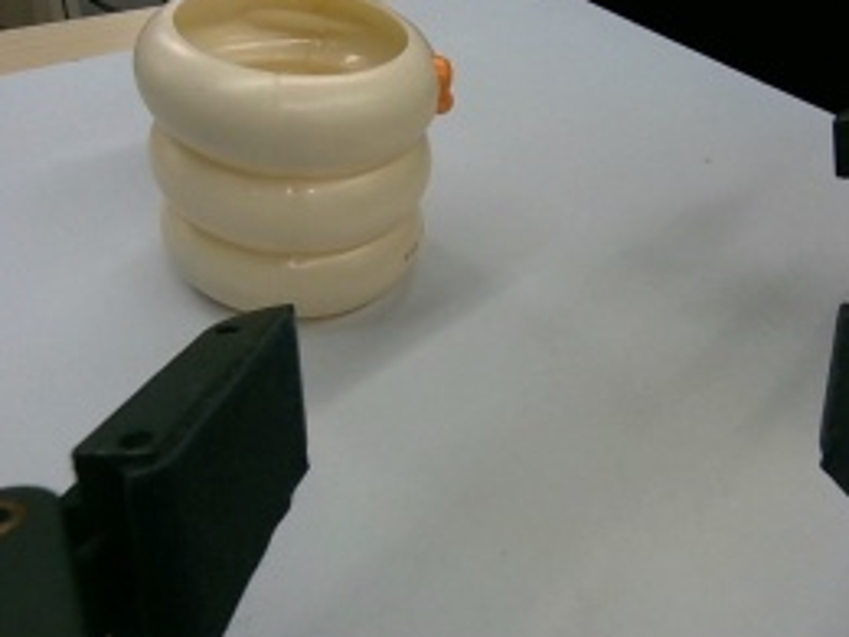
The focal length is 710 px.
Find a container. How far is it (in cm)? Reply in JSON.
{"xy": [285, 145], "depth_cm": 21.9}
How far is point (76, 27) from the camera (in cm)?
46.9
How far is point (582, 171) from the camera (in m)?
0.409
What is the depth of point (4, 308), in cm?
25.7
